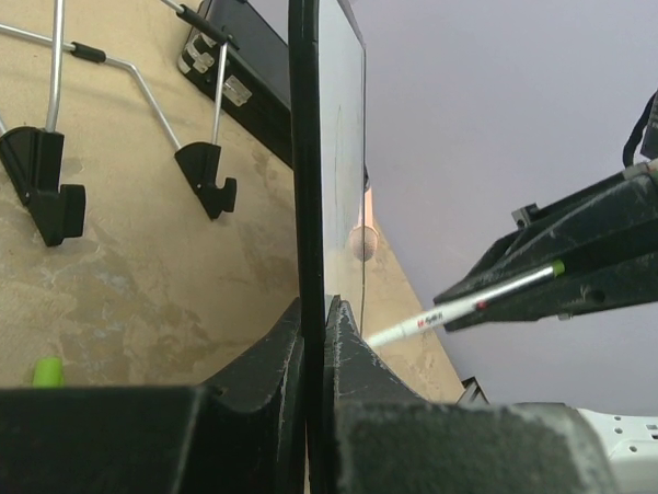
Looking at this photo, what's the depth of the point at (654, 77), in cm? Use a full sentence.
From where the picture was taken, the point at (654, 77) is about 57.7 cm away.
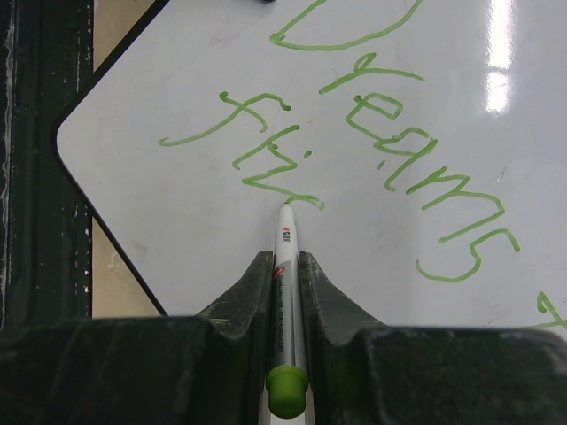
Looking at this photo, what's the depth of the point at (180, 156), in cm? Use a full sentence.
From where the picture was taken, the point at (180, 156) is about 20.7 cm away.
